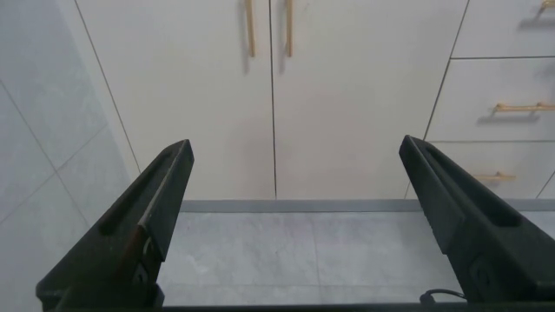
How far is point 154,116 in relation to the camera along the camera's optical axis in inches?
28.89

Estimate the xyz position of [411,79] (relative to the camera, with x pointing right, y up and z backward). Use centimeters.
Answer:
(31.9, 18.2, -67.2)

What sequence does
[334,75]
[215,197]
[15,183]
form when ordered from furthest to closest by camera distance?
[215,197] → [334,75] → [15,183]

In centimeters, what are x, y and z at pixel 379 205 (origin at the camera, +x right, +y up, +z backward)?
(36.1, -17.5, -99.0)

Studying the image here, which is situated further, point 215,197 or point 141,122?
point 215,197

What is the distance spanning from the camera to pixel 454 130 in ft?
2.454

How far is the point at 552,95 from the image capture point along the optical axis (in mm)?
690

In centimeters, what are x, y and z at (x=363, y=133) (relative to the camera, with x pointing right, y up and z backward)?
(23.2, 6.1, -76.1)

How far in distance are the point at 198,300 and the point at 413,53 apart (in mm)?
828

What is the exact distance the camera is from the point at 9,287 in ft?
1.584

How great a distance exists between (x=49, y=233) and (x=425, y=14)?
2.932 feet

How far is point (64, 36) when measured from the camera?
0.599 metres

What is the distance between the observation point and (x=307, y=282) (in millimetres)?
801

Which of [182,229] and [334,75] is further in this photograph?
[182,229]

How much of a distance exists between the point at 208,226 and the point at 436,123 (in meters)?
0.778

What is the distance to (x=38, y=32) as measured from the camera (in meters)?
0.541

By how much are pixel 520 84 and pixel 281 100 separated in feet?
1.889

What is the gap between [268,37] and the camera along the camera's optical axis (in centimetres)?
61.8

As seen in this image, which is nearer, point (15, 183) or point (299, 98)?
point (15, 183)

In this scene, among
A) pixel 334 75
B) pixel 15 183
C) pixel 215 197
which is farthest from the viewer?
pixel 215 197

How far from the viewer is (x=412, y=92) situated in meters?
0.691

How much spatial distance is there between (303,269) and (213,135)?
476mm

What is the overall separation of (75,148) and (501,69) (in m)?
0.997
